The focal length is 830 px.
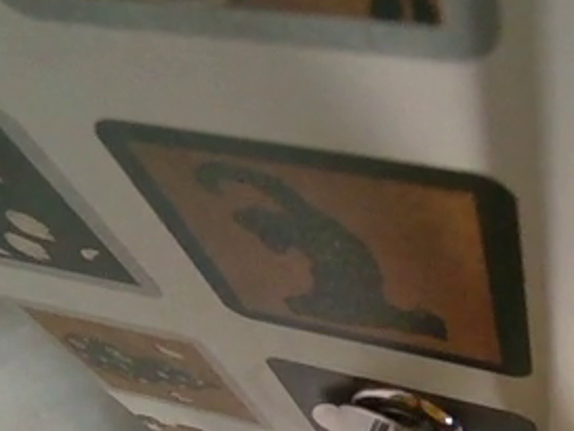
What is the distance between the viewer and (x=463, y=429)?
77mm

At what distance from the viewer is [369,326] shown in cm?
6.7

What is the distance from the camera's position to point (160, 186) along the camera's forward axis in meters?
0.06

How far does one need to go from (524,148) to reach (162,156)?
25 millimetres

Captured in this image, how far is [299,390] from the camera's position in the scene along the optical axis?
0.09 meters

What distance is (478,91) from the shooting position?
40 millimetres

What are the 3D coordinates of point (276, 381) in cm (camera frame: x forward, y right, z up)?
(8.9, -0.1, -1.8)

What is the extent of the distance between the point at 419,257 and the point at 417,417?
27 mm

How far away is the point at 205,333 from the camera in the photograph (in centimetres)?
8.6

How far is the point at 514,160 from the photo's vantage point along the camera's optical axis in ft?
0.14

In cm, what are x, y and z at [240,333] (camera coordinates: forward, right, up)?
(8.1, -0.4, -1.2)

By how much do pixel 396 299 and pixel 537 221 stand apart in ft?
0.06

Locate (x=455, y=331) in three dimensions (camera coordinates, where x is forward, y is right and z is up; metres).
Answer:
(0.061, 0.013, -0.009)

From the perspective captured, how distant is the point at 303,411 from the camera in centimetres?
9.4

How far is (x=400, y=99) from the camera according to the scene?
0.139 feet

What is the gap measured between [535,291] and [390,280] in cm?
1.1

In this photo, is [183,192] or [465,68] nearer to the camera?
[465,68]
